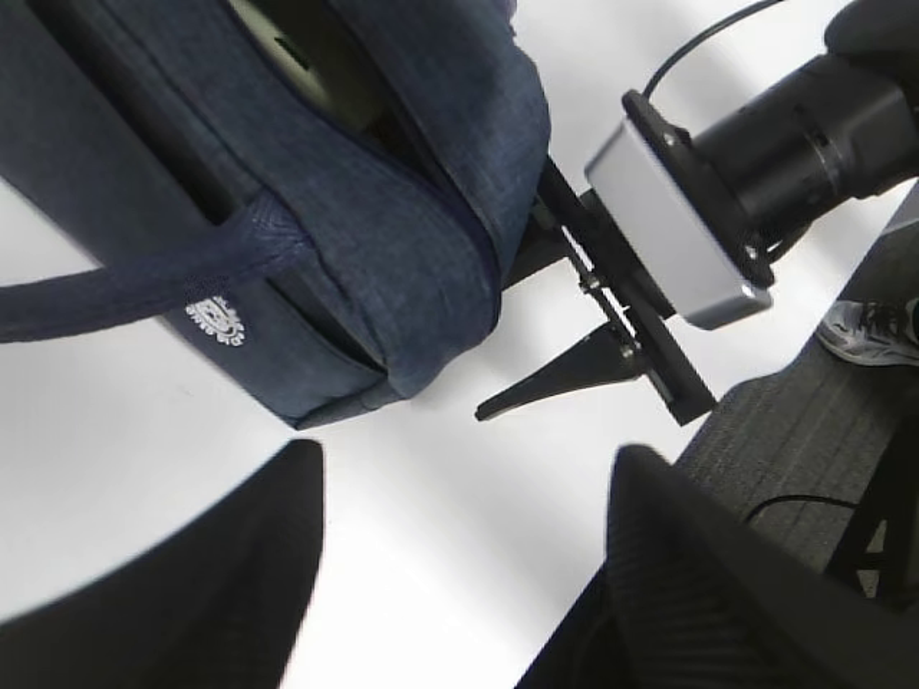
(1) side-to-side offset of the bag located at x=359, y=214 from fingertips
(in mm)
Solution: 28 mm left
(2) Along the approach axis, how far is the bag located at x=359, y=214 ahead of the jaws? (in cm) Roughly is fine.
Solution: ~8 cm
